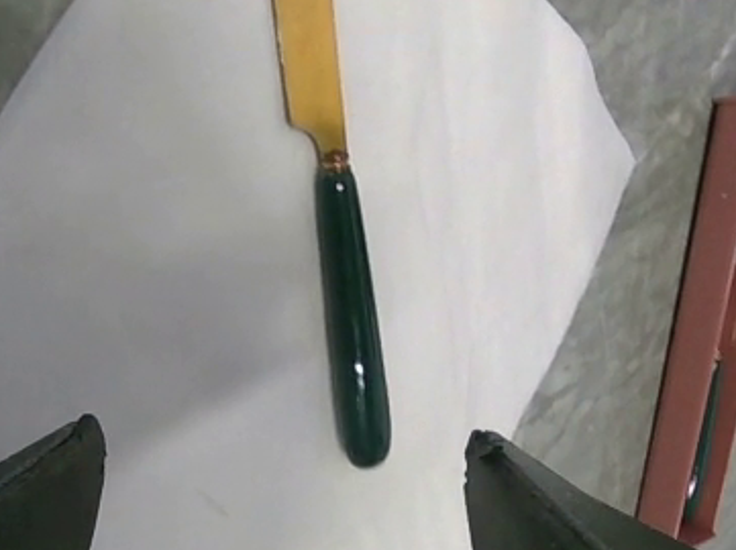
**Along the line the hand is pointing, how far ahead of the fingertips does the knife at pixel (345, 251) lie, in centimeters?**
approximately 6.5cm

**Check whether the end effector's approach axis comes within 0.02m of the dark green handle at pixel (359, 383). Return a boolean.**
false

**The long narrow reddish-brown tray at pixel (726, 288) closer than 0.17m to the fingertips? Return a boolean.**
false

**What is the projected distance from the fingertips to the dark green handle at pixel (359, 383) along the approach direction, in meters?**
approximately 0.047m

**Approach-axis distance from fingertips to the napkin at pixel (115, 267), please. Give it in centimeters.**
approximately 3.9cm

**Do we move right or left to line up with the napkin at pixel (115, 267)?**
left

